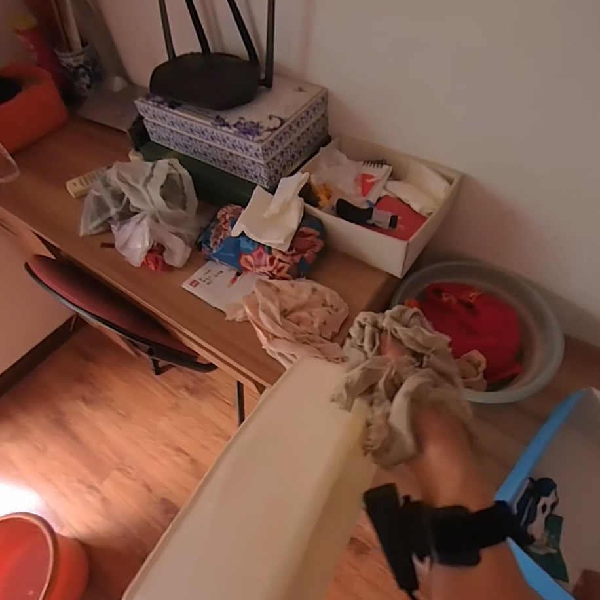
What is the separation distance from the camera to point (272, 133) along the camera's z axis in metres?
0.68

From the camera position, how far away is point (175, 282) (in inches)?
28.38

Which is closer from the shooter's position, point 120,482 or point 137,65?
point 137,65

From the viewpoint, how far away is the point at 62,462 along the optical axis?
51.01 inches

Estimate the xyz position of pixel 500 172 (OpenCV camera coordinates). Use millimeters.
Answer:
(378, -241, 727)

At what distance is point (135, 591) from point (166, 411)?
1228 millimetres

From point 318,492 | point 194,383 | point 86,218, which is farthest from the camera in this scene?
point 194,383

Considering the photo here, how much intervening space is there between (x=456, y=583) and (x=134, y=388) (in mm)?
1380

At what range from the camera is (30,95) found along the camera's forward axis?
1.00 metres

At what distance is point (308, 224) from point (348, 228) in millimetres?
74

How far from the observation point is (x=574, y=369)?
3.092ft

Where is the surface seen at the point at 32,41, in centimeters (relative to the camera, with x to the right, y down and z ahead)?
(-68.8, -66.5, 98.9)

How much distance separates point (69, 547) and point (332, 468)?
1.10m

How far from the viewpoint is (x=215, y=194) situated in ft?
2.85

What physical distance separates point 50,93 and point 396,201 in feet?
3.26

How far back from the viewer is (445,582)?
0.904ft

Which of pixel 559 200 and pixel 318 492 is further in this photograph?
pixel 559 200

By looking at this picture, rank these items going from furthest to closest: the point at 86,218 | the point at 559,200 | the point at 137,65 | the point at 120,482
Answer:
the point at 120,482 > the point at 137,65 > the point at 86,218 > the point at 559,200

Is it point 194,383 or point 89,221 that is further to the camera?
point 194,383

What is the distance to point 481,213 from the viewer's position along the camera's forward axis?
0.78 metres

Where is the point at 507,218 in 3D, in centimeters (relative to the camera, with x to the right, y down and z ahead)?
(40.9, -16.1, 75.9)

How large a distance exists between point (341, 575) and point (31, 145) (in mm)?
1404

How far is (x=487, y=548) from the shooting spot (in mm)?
266
